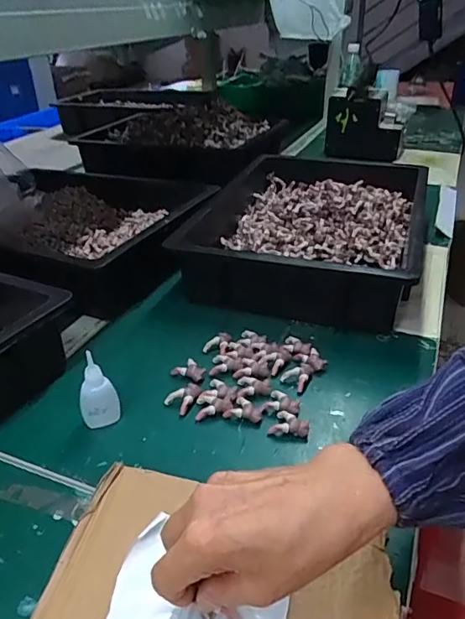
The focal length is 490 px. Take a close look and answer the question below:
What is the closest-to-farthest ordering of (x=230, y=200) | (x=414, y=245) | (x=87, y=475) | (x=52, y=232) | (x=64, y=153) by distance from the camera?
1. (x=87, y=475)
2. (x=414, y=245)
3. (x=52, y=232)
4. (x=230, y=200)
5. (x=64, y=153)

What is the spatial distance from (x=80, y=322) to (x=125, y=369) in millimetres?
103

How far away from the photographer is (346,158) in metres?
1.261

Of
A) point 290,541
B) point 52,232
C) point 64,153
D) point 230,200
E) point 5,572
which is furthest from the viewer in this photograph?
point 64,153

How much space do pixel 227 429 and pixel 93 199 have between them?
0.575 meters

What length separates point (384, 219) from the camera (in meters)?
0.761

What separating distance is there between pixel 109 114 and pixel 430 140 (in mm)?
919

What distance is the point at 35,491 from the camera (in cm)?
41.7

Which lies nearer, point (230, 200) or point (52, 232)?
point (52, 232)

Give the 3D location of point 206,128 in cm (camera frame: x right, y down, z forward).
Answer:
(-5.5, -38.8, 104.7)

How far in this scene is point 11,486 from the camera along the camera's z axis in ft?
1.389

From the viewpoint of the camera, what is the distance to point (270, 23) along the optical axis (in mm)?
993

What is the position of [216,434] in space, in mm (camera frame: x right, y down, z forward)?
(-16, 120, 468)

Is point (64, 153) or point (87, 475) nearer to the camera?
point (87, 475)

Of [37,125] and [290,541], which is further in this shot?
[37,125]

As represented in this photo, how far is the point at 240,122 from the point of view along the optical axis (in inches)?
42.11

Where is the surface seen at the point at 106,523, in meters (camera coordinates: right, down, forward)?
(-0.096, 0.162, 0.369)

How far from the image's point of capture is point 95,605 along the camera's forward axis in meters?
0.325

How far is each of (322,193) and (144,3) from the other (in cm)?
38.7

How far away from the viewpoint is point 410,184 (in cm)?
89.0

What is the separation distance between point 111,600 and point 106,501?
0.239 ft

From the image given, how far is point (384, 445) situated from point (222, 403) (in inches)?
8.82

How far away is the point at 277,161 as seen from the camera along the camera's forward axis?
36.90 inches
